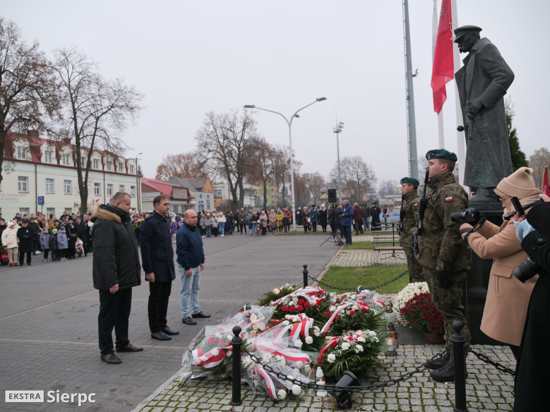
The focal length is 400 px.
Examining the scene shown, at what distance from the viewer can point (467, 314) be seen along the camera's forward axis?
16.2ft

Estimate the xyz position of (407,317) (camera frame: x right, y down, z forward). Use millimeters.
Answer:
(1877, 1581, 5637)

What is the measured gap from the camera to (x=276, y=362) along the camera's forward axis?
4.29 m

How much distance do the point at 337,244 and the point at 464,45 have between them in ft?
48.8

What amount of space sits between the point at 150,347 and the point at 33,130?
25.6 meters

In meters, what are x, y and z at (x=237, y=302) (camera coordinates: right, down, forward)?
(-0.80, 2.03, 8.42)

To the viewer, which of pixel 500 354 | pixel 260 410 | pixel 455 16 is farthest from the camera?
pixel 455 16

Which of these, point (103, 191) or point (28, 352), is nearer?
point (28, 352)

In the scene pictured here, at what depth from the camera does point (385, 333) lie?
4895 mm

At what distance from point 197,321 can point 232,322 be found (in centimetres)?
200

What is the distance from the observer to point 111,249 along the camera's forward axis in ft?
17.2

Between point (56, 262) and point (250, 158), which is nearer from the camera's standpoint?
point (56, 262)

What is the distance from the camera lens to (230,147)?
51625 mm

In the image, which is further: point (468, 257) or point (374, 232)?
point (374, 232)

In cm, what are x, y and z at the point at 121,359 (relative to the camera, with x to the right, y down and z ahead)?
(-206, 206, 536)

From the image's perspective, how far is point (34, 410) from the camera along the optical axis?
156 inches

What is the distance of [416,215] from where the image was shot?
23.3 feet

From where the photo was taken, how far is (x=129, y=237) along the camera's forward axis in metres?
5.57

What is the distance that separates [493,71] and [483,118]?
593mm

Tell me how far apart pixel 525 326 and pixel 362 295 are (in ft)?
13.2

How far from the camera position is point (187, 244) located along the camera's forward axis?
6.98m

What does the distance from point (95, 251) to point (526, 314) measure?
4765 millimetres

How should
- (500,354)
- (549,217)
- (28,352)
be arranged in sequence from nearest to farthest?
(549,217) < (500,354) < (28,352)
